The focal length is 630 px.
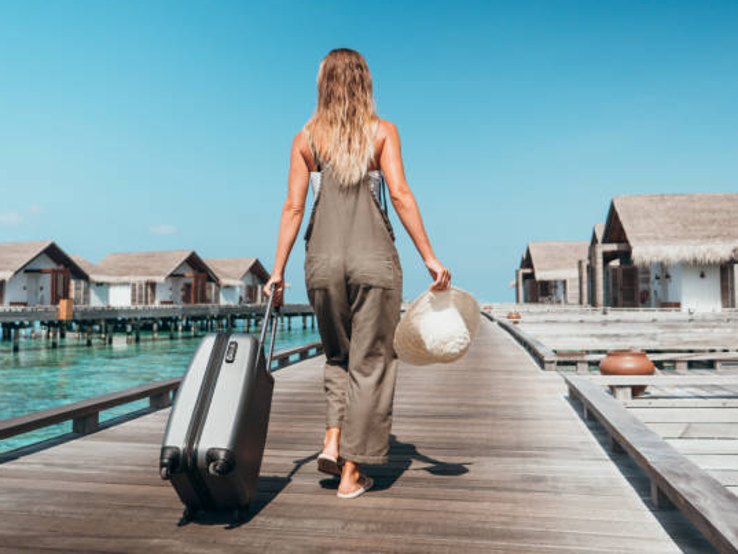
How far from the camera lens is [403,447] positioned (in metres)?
3.50

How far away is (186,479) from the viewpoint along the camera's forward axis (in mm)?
2006

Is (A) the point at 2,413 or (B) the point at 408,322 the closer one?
(B) the point at 408,322

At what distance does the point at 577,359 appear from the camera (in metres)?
7.59

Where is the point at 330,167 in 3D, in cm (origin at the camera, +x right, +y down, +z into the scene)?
(-15, -43, 246)

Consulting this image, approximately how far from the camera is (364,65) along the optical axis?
2.55 metres

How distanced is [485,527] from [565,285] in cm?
4390

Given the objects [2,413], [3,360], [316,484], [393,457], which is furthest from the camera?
[3,360]

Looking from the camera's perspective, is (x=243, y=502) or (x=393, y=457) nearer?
(x=243, y=502)

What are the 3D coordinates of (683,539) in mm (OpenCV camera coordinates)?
(1013, 845, 2066)

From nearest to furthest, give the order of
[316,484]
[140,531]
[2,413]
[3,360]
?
1. [140,531]
2. [316,484]
3. [2,413]
4. [3,360]

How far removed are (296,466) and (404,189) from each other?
1454 mm

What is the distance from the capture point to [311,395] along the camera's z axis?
5685mm

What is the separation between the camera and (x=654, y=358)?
7941 mm

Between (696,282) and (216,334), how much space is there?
24.7 meters

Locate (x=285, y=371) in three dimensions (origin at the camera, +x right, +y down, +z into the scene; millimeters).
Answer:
(-1027, 1158, 7650)

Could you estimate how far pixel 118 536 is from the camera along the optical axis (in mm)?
2035

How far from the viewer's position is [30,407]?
13.5 m

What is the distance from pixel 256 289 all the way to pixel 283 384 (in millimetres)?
44687

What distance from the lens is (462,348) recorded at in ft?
8.08

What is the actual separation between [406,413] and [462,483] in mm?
2100

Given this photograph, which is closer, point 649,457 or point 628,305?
point 649,457

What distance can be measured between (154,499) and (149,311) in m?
32.1
